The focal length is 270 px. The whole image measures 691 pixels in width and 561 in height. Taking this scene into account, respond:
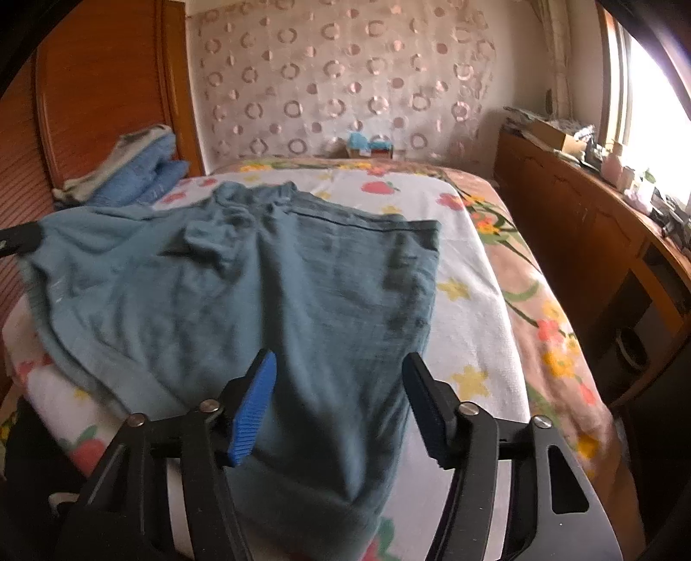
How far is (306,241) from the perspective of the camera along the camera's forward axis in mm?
242

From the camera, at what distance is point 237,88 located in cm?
155.2

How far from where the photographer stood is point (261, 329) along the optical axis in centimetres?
16.4

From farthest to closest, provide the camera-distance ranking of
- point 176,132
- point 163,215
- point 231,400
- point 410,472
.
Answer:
point 176,132 > point 163,215 > point 410,472 > point 231,400

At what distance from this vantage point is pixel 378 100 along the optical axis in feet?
5.172

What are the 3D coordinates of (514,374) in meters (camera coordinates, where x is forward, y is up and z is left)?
(0.132, -0.055, -0.108)

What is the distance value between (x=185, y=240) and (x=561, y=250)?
1.518m

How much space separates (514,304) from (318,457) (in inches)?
23.07

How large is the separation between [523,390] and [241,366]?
0.555 ft

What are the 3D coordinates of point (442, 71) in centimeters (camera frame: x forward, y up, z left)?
(130.0, 150.5, -73.2)

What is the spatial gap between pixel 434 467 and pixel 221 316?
0.515 feet

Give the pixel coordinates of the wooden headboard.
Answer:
[108, 86]

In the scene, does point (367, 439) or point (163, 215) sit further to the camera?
point (163, 215)

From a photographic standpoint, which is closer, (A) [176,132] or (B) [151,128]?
(B) [151,128]

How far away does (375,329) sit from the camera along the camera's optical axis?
16.4 centimetres

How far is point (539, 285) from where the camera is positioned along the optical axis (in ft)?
1.839

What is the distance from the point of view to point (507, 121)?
1.419 meters

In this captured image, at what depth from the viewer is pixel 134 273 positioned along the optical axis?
220 mm
